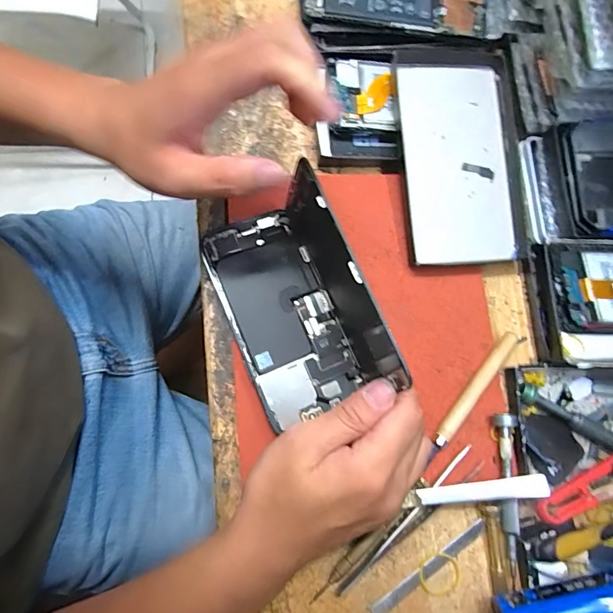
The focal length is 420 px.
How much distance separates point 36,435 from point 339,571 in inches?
10.19

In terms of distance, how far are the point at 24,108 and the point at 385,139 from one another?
26.1 cm

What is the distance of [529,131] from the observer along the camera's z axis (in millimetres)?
368

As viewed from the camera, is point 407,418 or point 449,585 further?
point 449,585

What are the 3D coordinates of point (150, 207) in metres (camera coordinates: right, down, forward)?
(-0.210, -0.133, 0.565)

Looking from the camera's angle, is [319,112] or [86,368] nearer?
[319,112]

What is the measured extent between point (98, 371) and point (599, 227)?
0.47 m

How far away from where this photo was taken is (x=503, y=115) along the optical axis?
14.15 inches

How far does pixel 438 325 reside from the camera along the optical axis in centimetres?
33.2

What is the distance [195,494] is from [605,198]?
0.49 metres

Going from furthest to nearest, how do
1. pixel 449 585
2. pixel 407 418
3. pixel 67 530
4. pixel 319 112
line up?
pixel 67 530 → pixel 449 585 → pixel 407 418 → pixel 319 112

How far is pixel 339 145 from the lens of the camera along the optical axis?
1.185 feet

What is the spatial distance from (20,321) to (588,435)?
1.469ft

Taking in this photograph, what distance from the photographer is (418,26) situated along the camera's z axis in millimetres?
364

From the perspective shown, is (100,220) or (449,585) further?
(100,220)

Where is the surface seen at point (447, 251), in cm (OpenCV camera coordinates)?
(11.2, -4.3, 33.3)

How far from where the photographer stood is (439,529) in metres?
0.30

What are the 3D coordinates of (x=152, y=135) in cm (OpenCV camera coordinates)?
(-8.4, -9.3, 22.9)

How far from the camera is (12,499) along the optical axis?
319mm

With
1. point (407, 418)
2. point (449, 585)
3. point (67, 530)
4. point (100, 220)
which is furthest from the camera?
point (100, 220)

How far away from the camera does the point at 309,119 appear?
0.749 feet

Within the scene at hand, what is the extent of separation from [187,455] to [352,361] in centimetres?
27.8

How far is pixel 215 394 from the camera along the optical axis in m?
0.30
